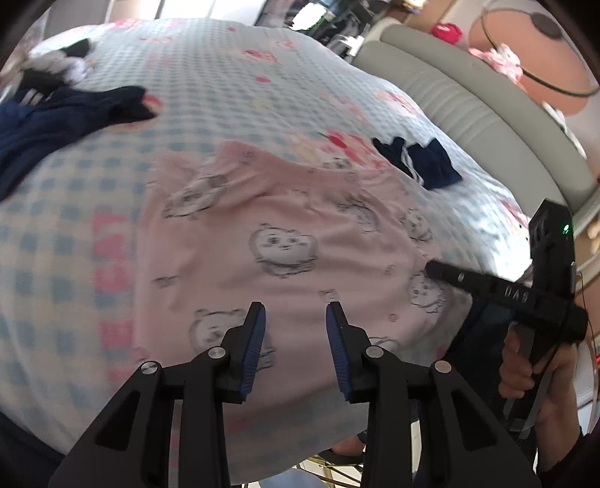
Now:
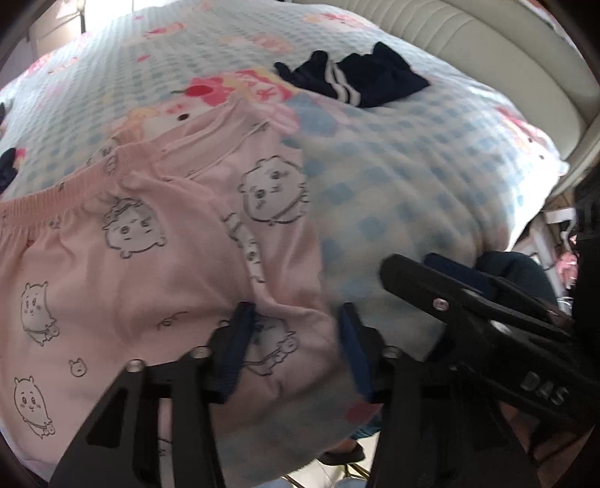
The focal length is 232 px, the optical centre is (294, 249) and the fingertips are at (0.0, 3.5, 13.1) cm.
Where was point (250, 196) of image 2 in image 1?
[408, 225]
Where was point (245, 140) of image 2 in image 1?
[400, 196]
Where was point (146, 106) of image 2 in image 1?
[302, 134]
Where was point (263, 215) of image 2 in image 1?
[414, 235]
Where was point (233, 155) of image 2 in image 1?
[394, 201]
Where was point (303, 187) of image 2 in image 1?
[429, 227]
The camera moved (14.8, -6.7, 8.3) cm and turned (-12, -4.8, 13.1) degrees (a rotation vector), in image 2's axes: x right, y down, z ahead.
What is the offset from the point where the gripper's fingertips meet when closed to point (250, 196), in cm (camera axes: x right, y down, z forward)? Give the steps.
In image 1: (408, 225)
Lens distortion: too large to triangulate
Estimated depth ≈ 12.1 cm
Right of the camera = (x − centre x) × depth ÷ focal length = (250 − 294) × 12.1 ÷ 232 = -2.3 cm
Down from the camera = (y − centre y) × depth ÷ focal length = (196 − 249) × 12.1 ÷ 232 = -2.8 cm
Offset = (right, down, depth) − fingertips = (-2.3, -2.8, 12.1) − (0.0, 3.5, 13.1) = (-2.3, -6.3, -1.0) cm
Between the fingers? no
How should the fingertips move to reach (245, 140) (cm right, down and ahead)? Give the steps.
In image 1: (400, 196)
Lens distortion: too large to triangulate
Estimated depth ≈ 13.1 cm
Right of the camera ≈ -3.0 cm
Down from the camera ≈ -6.8 cm
Offset = (right, down, depth) − fingertips = (-3.0, -6.8, 13.1) − (0.0, 3.5, 13.1) = (-3.0, -10.3, 0.0) cm
Between the fingers? no
